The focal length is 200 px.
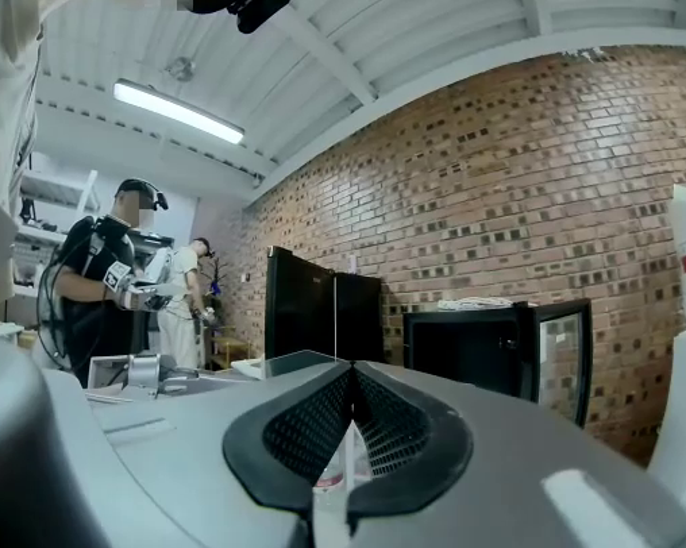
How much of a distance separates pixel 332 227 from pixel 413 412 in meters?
1.488

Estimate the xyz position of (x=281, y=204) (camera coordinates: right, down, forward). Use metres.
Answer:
(-0.661, -0.737, 2.065)

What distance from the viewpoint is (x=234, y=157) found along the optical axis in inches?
87.91

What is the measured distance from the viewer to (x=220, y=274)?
318.9 cm

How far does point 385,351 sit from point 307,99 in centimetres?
221.4

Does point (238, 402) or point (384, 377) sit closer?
point (238, 402)

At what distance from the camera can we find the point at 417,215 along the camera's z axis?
3.480 feet

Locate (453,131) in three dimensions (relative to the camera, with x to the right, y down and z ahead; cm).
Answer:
(63.9, -83.0, 94.0)

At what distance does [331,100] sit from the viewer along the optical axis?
156.8cm

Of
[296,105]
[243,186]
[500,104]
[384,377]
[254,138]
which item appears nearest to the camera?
[384,377]

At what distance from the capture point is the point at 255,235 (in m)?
2.384

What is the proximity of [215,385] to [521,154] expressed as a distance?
1.330 m

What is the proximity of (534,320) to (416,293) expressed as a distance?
26.12 inches

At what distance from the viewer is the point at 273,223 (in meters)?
2.129

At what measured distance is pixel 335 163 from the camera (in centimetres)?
157.4

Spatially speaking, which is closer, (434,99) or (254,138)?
(434,99)

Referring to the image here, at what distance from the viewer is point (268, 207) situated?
2.279m

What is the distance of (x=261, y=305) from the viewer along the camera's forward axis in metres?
2.103

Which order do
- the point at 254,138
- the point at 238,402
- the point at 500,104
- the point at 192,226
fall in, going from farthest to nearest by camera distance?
the point at 192,226, the point at 254,138, the point at 500,104, the point at 238,402

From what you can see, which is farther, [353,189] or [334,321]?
[353,189]

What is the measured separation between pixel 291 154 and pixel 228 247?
5.950ft

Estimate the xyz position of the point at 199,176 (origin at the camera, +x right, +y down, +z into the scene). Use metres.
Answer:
(-1.884, -1.243, 2.187)

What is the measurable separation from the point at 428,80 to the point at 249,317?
2864mm
